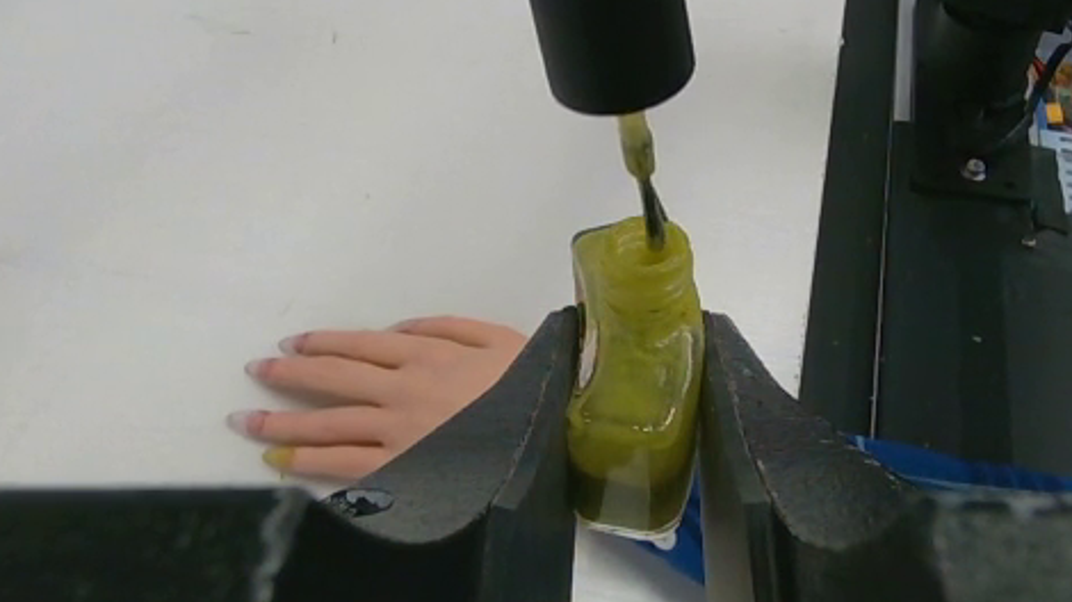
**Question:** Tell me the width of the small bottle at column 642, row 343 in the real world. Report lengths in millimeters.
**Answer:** I'd say 16 millimeters.

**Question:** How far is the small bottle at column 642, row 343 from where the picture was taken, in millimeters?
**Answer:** 120 millimeters, roughly.

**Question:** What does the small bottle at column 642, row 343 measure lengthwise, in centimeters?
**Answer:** Probably 4.5 centimeters.

